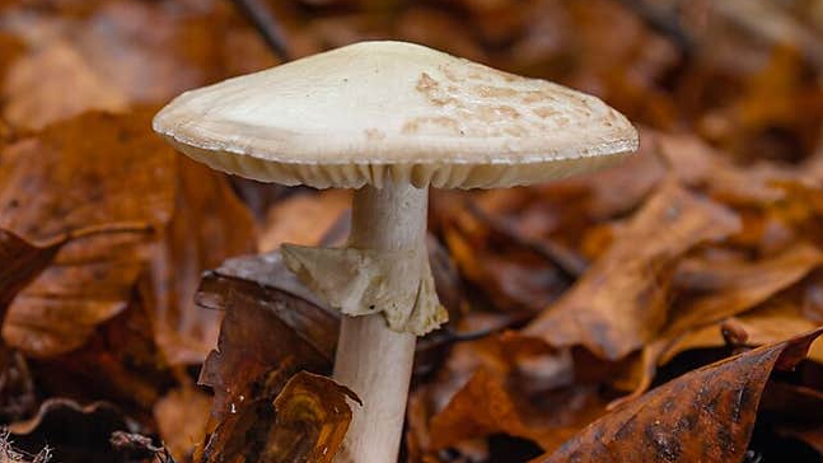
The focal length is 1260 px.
1. How long is the white mushroom cap, measured along its longest visible side?
Options: 0.068 metres | 0.108 metres | 0.043 metres
0.068 metres
2. I'm trying to tell which is farther from the camera, the death cap mushroom at pixel (377, 271) or the white mushroom cap.
Options: the death cap mushroom | the white mushroom cap
the death cap mushroom
